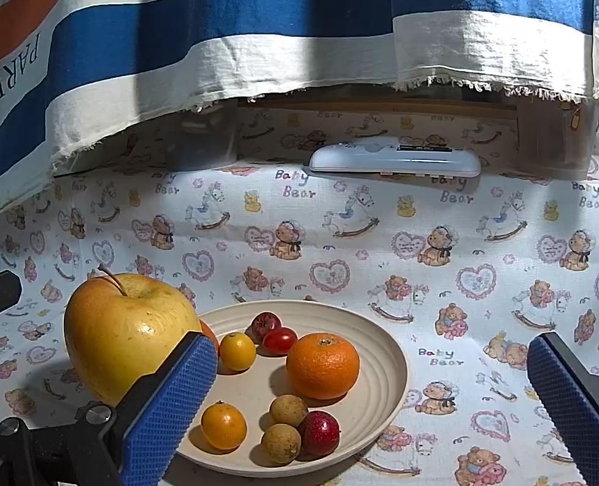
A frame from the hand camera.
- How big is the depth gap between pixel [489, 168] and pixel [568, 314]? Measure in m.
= 0.052
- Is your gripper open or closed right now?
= Open
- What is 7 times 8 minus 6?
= 50
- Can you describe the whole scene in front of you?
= A cream plate holding an orange citrus fruit and several smaller yellow, red and brown fruits rests on a white cloth printed with bears, hearts and rocking horses. A large yellow apple with a stem is at the left, partly behind one of my blue-padded gripper fingers. Behind them lies a pale, elongated plastic object, and a blue and white striped cloth hangs across the top.
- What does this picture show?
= A plate of small fruits and a yellow apple sit on a teddy-bear-patterned cloth, between the blue-padded fingers of a gripper.
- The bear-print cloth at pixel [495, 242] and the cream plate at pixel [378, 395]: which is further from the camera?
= bear-print cloth
